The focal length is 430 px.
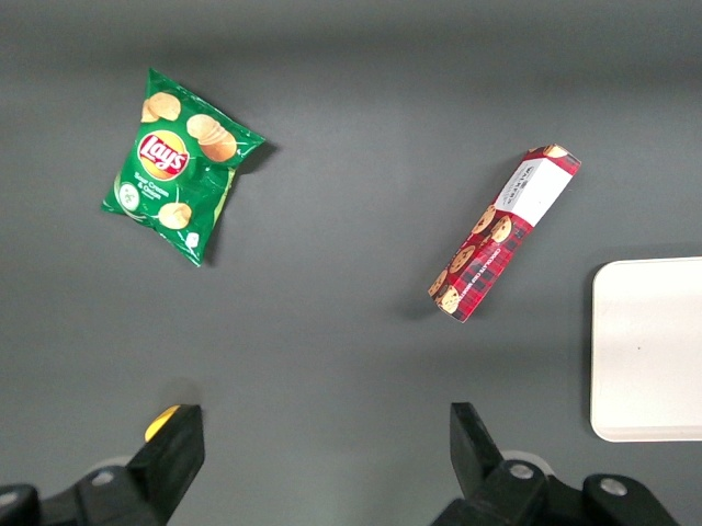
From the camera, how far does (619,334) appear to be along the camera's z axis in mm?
587

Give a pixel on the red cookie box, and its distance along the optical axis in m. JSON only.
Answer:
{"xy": [502, 233], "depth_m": 0.496}

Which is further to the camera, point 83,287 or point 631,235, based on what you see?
point 83,287

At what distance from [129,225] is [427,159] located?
435 millimetres

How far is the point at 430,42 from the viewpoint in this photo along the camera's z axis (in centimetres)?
55.5

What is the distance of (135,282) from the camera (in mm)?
626

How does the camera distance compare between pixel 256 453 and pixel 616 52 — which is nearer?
pixel 616 52

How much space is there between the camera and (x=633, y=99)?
1.797ft

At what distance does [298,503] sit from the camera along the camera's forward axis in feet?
2.166

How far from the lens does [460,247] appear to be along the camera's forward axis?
0.589m

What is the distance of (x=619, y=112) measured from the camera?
0.551 meters

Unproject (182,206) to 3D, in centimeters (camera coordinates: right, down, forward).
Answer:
(-22.9, -8.3, 56.7)

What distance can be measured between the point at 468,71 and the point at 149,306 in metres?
0.559

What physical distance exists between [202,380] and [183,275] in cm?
16.2

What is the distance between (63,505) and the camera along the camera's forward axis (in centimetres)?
10.1

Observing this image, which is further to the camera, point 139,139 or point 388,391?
point 388,391

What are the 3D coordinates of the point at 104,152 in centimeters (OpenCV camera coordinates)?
(-35.5, -16.5, 60.1)

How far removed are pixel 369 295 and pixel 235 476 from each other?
1.175ft

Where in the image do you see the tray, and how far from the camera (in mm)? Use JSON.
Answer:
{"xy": [647, 352], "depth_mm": 588}

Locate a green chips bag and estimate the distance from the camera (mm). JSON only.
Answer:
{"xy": [181, 164], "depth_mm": 555}
